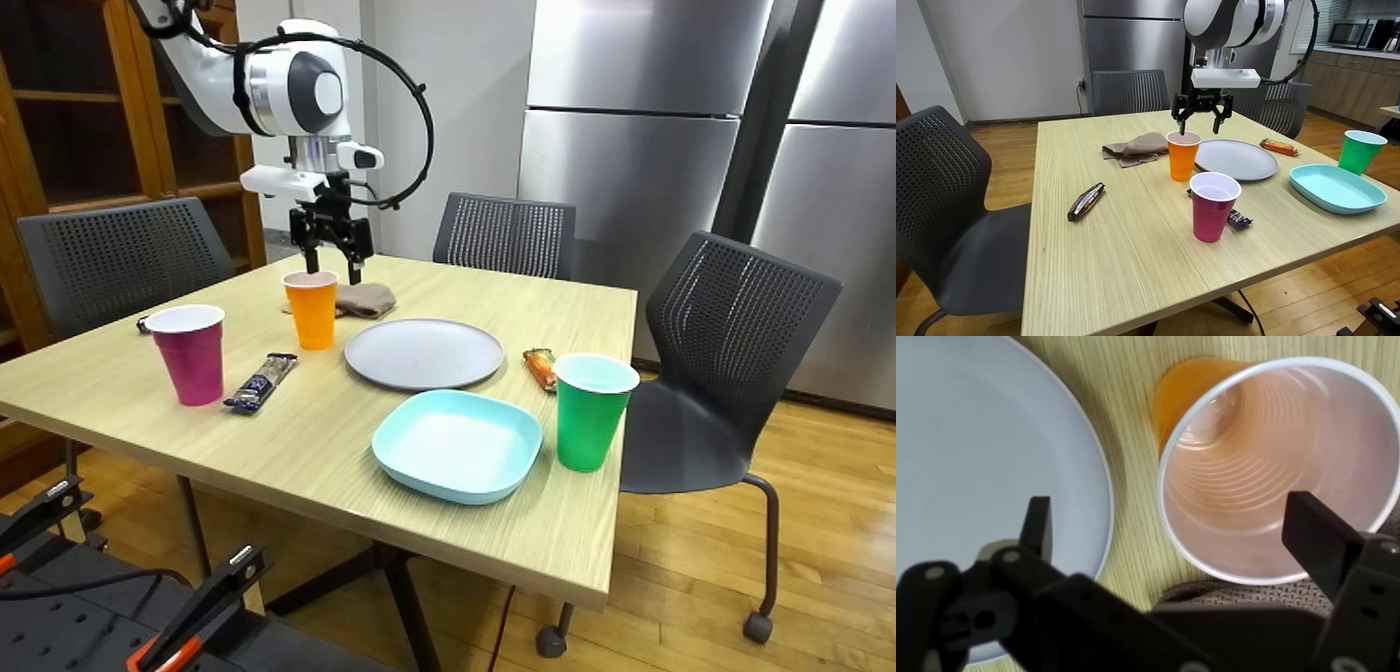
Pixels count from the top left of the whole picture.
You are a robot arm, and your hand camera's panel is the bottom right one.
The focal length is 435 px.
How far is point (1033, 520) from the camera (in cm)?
13.7
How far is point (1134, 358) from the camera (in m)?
0.260
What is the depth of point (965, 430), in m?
0.275
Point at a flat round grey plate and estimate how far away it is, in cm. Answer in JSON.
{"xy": [899, 453], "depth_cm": 28.1}
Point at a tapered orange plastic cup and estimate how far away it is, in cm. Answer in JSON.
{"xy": [1261, 458], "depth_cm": 24.6}
